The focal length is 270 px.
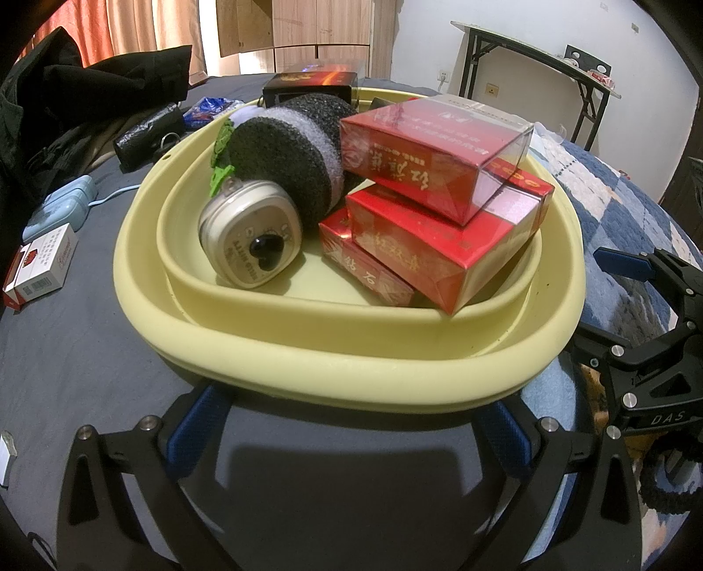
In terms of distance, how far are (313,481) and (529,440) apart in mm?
80

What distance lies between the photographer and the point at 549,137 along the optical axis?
20.5cm

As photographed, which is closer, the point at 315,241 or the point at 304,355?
the point at 304,355

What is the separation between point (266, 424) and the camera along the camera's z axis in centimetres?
10.0

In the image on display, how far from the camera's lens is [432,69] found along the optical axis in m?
1.389

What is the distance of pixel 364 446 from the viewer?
0.097 metres

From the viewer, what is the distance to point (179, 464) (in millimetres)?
61

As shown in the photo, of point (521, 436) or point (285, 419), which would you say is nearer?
point (521, 436)

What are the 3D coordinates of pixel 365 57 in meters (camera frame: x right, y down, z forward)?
(0.081, -1.454, 1.240)

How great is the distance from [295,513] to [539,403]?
123 millimetres

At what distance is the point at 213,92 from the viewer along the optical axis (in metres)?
0.383

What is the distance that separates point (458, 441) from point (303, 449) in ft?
0.215

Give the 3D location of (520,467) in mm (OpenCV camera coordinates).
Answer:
(55, 59, 63)

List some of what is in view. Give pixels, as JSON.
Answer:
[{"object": "yellow basin", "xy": [333, 351]}]

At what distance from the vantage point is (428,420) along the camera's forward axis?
10.2 centimetres

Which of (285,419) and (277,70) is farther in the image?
(277,70)

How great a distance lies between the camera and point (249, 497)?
0.264 ft

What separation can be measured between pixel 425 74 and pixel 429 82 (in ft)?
0.243
